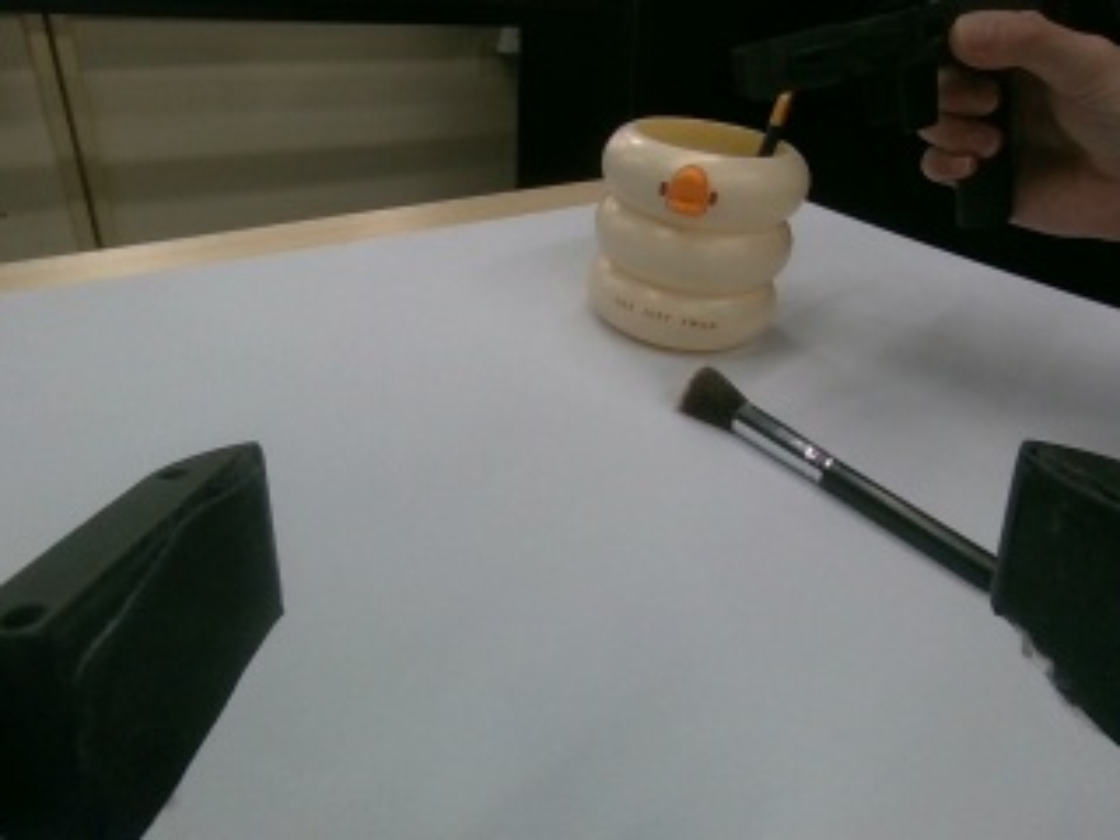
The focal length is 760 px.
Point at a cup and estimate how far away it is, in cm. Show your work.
Position in the image: (698, 204)
Opposite edges: (598, 223), (789, 247)
Apparent span = √((789 − 598)² + (247 − 223)²) = 193 px
Actual span ≈ 9.5 cm
Depth = focal length × actual span / apparent span = 760 × 9.5 / 193 = 37.4 cm
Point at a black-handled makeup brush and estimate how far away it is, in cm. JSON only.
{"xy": [712, 400], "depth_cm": 33.1}
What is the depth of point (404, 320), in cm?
38.8
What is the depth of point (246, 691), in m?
0.198
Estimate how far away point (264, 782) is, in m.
0.179
